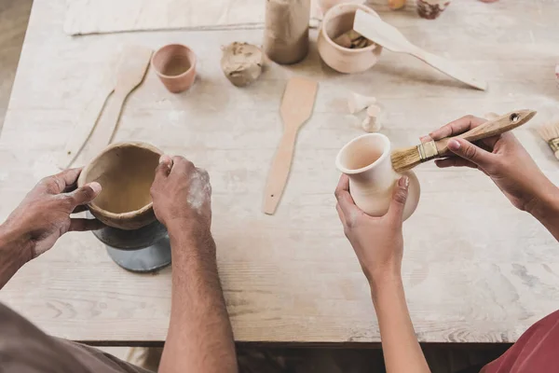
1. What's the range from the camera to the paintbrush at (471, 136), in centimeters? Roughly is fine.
101 centimeters.
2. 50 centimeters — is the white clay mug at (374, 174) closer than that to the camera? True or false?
False.
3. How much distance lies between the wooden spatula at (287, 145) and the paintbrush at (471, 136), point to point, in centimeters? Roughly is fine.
34 centimeters.
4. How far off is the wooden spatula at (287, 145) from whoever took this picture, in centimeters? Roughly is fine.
125 centimeters.
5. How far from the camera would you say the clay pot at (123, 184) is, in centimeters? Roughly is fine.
115 centimeters.
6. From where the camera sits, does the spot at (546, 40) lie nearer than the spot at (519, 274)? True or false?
False.
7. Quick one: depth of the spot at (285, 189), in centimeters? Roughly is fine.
122 centimeters.
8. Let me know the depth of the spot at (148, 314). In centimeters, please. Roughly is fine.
113 centimeters.
